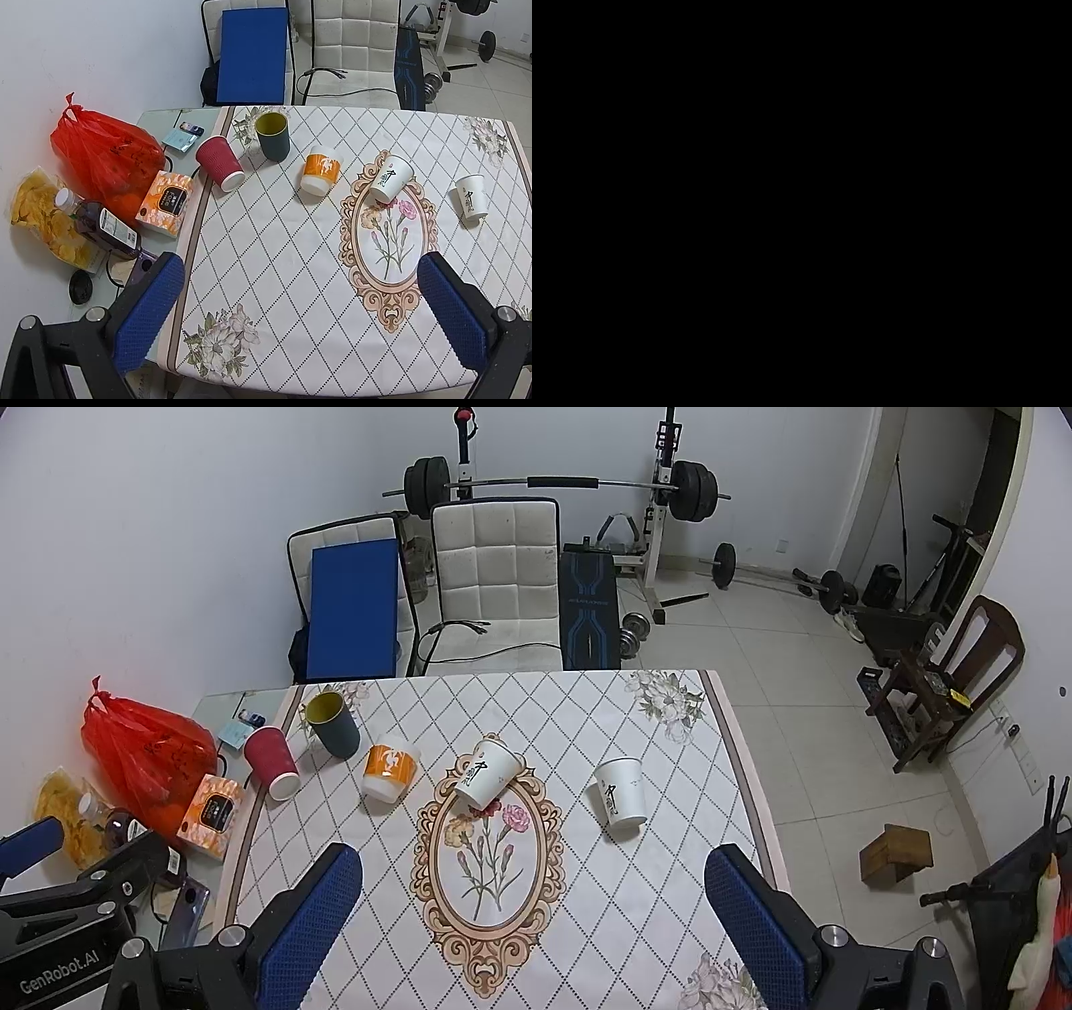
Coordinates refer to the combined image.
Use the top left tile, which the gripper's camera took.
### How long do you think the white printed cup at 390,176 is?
99 millimeters.

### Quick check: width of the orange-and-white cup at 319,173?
72 millimeters.

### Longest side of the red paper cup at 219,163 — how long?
122 millimeters.

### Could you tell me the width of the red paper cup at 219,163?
70 millimeters.

